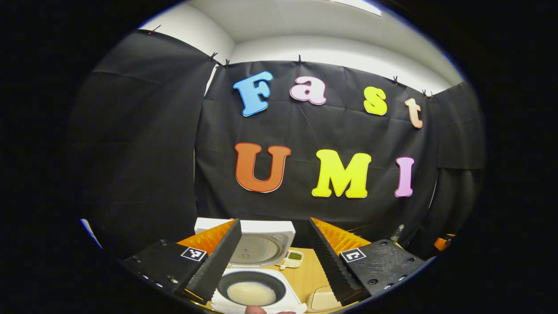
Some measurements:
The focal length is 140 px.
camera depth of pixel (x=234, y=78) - 77.5 cm
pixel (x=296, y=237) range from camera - 68.1 cm
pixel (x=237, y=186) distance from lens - 73.9 cm
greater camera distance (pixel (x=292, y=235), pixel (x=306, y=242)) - pixel (x=306, y=242)
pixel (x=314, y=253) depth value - 54.5 cm
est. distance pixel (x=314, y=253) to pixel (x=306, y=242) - 13.0 cm
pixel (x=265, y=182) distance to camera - 73.1 cm
